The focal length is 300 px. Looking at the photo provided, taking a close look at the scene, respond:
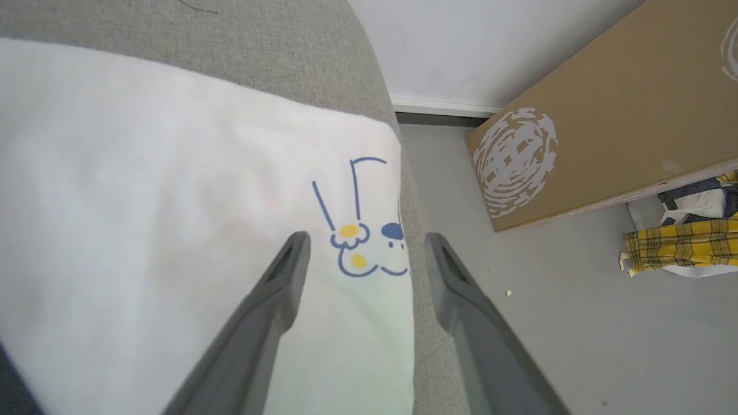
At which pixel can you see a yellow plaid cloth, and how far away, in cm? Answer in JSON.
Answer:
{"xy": [688, 245], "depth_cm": 75.0}

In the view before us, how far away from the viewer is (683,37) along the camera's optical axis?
38.4 cm

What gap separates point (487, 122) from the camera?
2.212 feet

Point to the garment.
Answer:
[161, 197]

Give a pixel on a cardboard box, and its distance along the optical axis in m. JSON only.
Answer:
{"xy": [619, 105], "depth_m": 0.459}

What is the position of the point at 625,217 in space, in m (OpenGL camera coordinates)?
(0.767, -0.032, -0.889)

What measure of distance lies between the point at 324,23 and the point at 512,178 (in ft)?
1.737

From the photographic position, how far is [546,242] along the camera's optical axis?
0.727 meters

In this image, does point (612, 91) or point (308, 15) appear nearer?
point (308, 15)

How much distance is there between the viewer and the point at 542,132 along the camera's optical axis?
569 millimetres

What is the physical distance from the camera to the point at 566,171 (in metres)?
0.538

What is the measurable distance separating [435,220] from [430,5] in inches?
14.93

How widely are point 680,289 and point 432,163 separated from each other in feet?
2.986

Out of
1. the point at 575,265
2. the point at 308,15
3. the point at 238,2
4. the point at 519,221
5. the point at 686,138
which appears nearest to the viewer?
the point at 238,2

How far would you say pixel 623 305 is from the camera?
0.772 metres

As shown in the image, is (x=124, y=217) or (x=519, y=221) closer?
(x=124, y=217)

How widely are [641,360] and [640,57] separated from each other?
73.7cm

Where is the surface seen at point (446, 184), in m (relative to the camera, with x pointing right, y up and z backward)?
(0.169, 0.049, -0.666)

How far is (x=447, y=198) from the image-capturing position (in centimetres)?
65.3

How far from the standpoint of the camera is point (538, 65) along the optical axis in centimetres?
58.4
